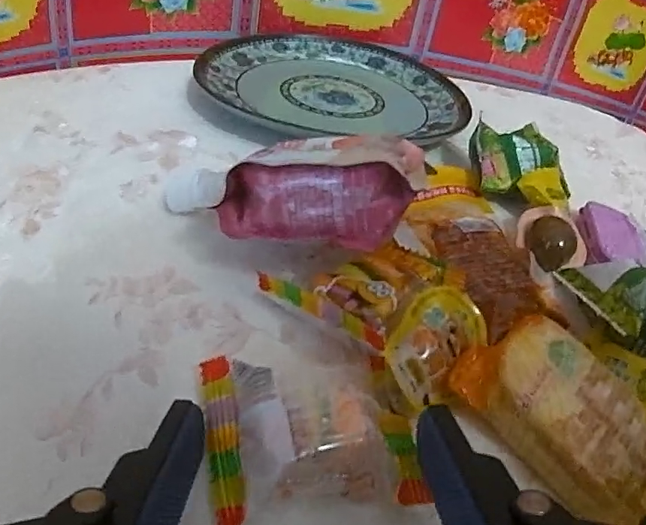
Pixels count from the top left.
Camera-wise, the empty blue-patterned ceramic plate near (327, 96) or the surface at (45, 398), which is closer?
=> Looks like the surface at (45, 398).
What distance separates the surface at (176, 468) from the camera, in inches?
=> I'd estimate 3.5 inches.
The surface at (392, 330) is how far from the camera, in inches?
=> Somewhere near 5.2 inches.
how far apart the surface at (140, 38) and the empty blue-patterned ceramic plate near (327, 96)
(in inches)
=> Roughly 6.5 inches in a straight line.
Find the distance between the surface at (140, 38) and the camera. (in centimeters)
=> That's 31.3 centimeters.
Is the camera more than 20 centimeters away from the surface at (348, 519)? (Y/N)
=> N
